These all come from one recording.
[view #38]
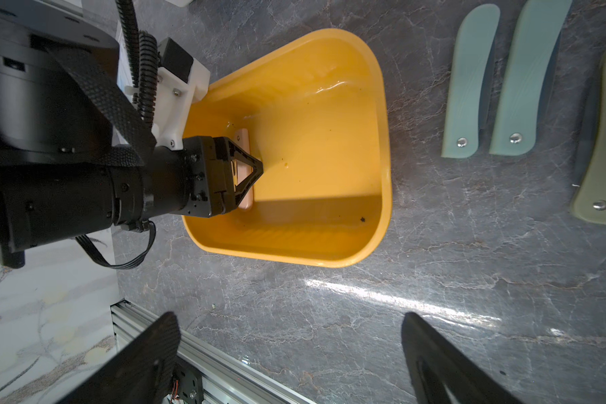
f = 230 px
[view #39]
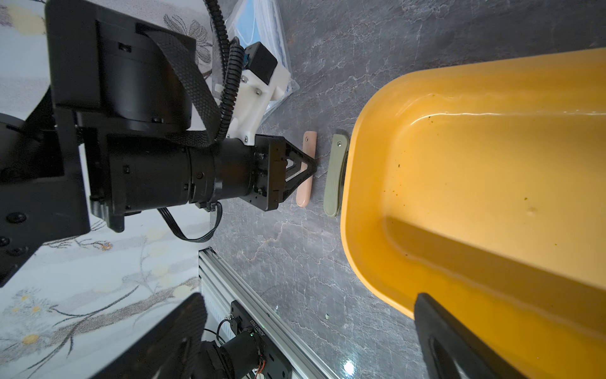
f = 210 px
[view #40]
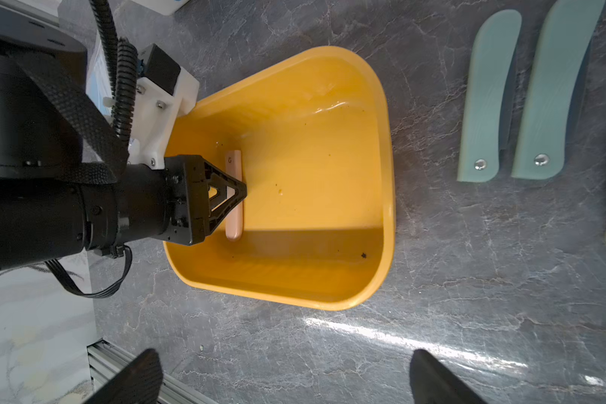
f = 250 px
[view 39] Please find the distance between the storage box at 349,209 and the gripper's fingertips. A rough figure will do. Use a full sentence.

The storage box at 349,209 sits 0.11 m from the gripper's fingertips.

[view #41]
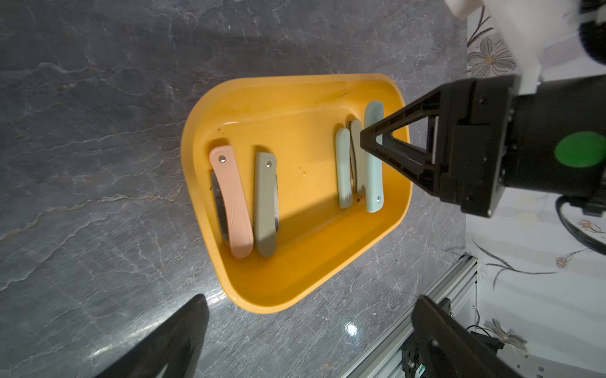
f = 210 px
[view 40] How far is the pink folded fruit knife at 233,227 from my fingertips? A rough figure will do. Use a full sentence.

From the end effector fingertips to the pink folded fruit knife at 233,227 it is 0.21 m.

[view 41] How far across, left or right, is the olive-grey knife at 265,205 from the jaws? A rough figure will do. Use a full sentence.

I need to move sideways to line up with the olive-grey knife at 265,205, and the move is 0.04 m left.

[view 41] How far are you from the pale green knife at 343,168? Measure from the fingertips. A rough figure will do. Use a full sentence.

The gap between the jaw tips and the pale green knife at 343,168 is about 0.20 m.

